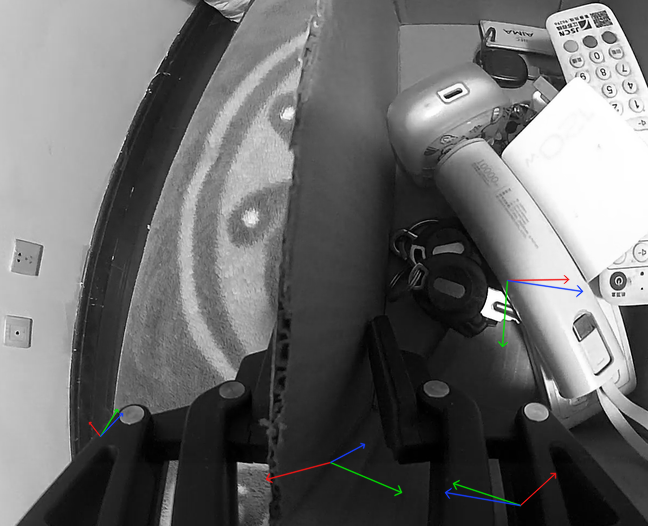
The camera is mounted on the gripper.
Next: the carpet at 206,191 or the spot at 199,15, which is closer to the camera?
The carpet at 206,191.

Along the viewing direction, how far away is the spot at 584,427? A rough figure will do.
About 109 mm.

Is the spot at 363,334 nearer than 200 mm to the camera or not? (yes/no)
Yes.

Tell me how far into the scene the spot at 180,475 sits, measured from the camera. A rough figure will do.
About 51 mm.

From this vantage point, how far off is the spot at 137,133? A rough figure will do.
About 851 mm.

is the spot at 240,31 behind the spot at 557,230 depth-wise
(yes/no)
Yes.

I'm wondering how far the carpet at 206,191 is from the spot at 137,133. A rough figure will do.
About 858 mm.

